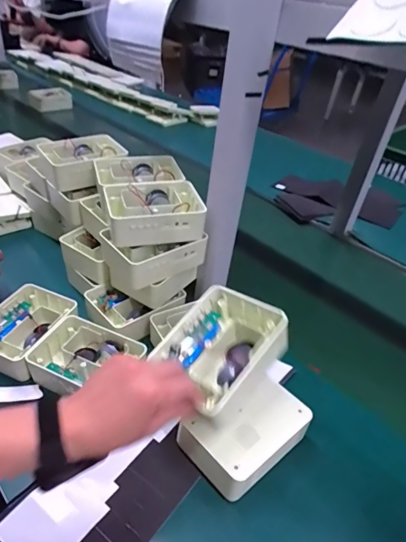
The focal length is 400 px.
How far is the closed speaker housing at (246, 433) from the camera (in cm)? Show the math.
Opposite edges: (201, 473), (290, 392)
True size ≈ 14.9 cm
Size in pixels = √((290 - 201)² + (473 - 392)²) = 120 px
Depth = focal length × true size / size in pixels = 400 × 14.9 / 120 = 49.7 cm
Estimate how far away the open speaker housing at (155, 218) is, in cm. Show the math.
Opposite edges: (105, 216), (206, 208)
True size ≈ 15.6 cm
Size in pixels = √((206 - 105)² + (216 - 208)²) = 101 px
Depth = focal length × true size / size in pixels = 400 × 15.6 / 101 = 61.8 cm
